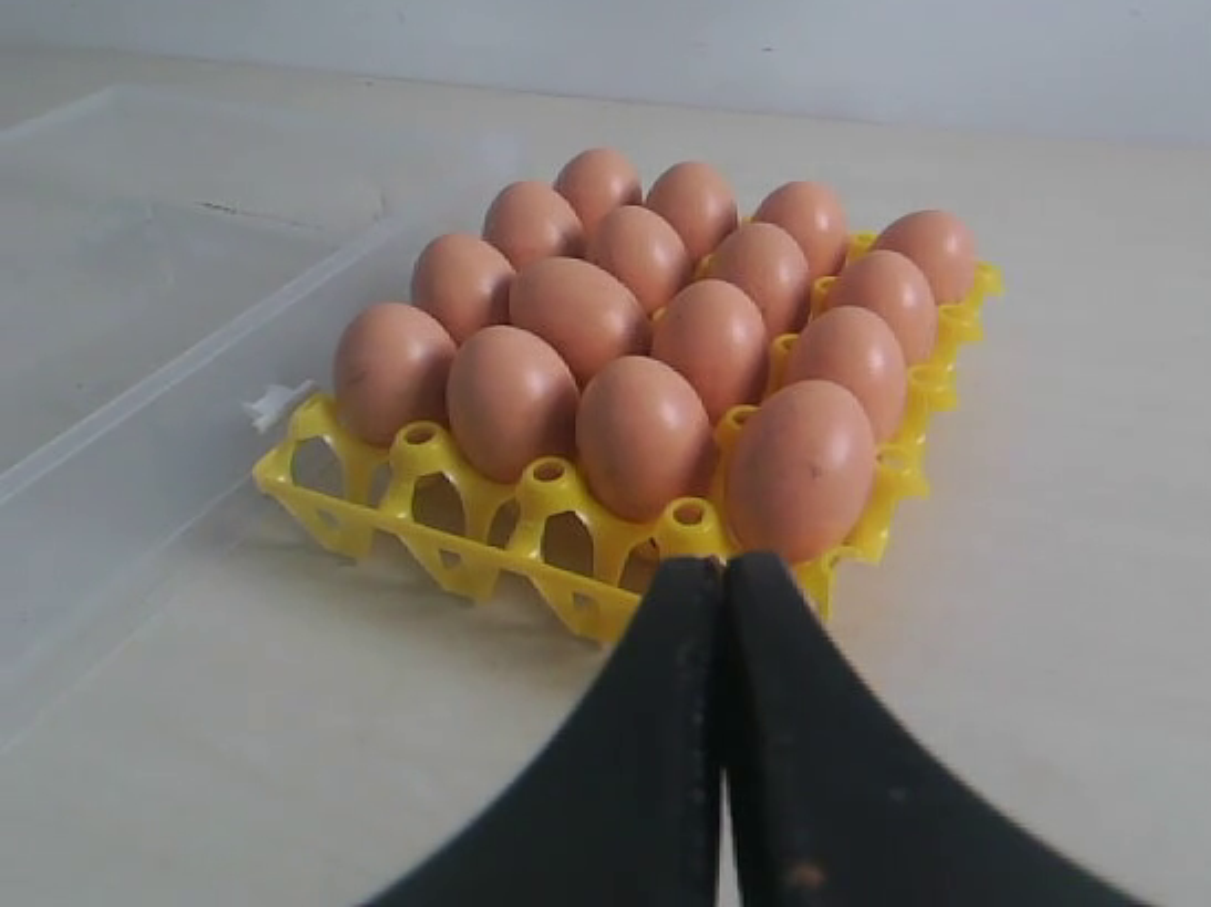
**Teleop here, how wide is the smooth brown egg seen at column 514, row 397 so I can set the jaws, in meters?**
0.041 meters.

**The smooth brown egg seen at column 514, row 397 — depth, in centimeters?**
34.3 centimeters.

